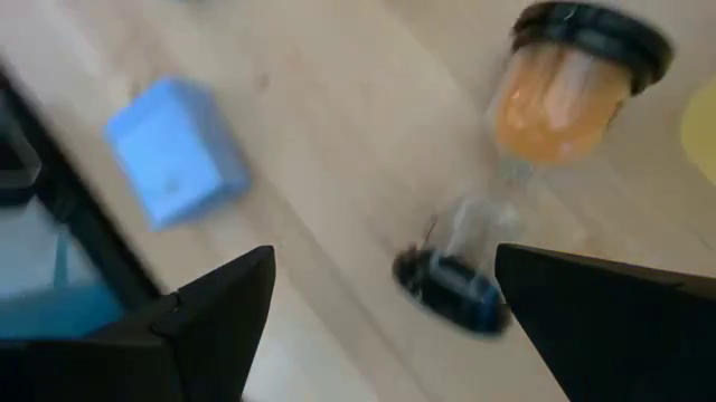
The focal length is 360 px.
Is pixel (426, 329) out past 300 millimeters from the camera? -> No.
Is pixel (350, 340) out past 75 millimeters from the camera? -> Yes.
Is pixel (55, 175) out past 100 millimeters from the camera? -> Yes.
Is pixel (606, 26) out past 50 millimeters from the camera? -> Yes.
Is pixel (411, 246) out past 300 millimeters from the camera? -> No.
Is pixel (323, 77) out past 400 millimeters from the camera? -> No.
